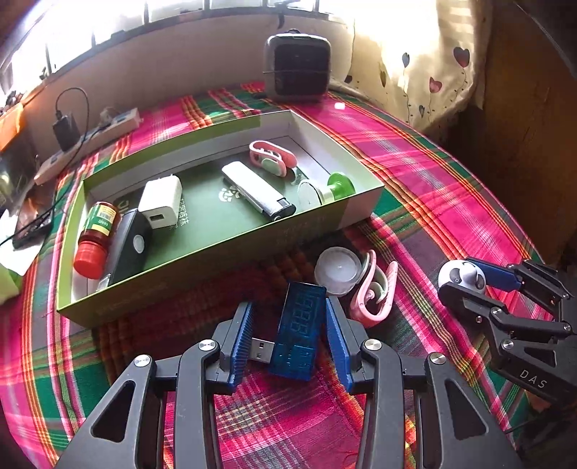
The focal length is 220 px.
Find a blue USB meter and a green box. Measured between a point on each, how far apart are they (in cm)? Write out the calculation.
Blue USB meter: at (298, 334), depth: about 10.8 cm
Green box: at (202, 253), depth: about 10.7 cm
Offset in the image plane: about 6.4 cm
Depth offset = 10.8 - 10.7 = 0.1 cm
Distance = sqrt(offset in the image plane^2 + depth offset^2) = sqrt(6.4^2 + 0.1^2) = 6.4 cm
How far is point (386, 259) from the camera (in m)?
0.15
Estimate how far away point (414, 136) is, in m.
0.30
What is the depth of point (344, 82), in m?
0.49
